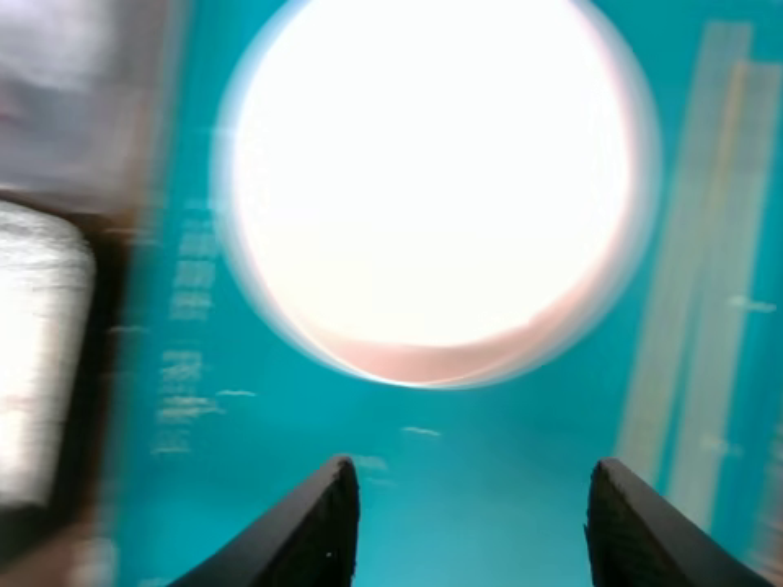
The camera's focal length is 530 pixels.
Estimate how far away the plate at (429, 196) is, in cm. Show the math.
Real size ≈ 20.3 cm
Edge pixels: (222, 194), (646, 194)
Apparent size = 646 − 222 = 424 px
Depth = focal length × real size ÷ apparent size = 530 × 20.3 ÷ 424 = 25.4 cm
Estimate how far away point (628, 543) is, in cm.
7.3
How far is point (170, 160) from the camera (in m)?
0.27
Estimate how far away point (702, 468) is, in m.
0.22
